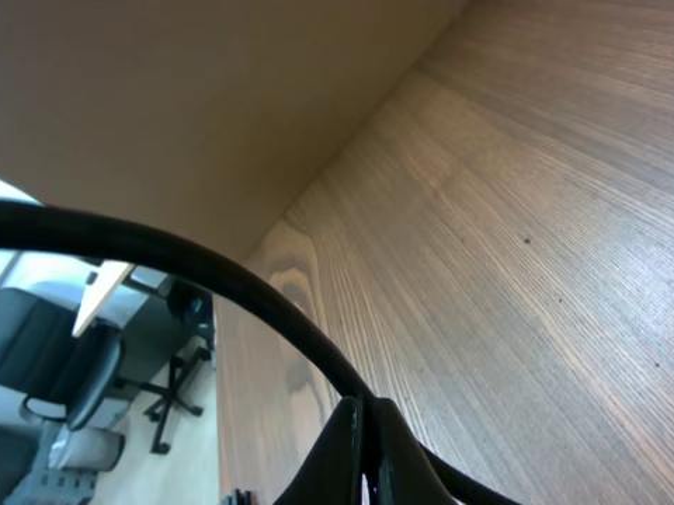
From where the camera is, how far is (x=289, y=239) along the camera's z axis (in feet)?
2.319

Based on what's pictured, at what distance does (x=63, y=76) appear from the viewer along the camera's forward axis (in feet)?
1.914

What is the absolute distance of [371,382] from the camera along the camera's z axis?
1.437 ft

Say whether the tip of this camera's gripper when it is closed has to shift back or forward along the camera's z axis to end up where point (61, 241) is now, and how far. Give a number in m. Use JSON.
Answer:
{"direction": "back", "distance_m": 0.034}

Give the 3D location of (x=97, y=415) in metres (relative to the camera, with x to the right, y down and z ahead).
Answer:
(-1.497, 1.028, 2.954)

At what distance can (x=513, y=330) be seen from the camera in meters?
0.349

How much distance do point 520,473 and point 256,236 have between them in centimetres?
56.6

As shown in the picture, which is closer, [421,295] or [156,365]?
[421,295]

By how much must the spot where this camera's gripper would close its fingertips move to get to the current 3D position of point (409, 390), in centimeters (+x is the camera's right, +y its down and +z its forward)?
(5.8, 8.8, 30.5)

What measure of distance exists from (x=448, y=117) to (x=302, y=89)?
0.737 ft

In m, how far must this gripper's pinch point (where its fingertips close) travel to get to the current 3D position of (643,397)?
0.250

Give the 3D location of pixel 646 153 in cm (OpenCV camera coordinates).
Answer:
(23.7, -7.6, 33.0)

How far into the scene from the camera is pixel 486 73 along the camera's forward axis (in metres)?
0.527

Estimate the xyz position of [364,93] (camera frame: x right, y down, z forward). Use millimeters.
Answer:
(42, -237, 674)

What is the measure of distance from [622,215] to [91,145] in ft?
2.086

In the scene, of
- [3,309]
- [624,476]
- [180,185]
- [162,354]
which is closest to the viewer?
[624,476]

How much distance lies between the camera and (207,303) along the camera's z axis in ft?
7.149

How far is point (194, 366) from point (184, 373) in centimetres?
6.4

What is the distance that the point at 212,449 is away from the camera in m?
2.078

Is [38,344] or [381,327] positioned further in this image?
[38,344]

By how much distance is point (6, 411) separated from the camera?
2686 millimetres

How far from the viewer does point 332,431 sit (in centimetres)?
7.5

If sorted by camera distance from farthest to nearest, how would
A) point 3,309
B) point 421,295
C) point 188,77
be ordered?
point 3,309
point 188,77
point 421,295

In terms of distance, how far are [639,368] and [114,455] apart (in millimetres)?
3232

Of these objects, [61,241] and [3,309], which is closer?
[61,241]

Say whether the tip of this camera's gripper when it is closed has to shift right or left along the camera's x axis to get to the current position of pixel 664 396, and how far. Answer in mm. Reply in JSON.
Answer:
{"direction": "right", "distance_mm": 187}

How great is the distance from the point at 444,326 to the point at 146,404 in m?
2.895
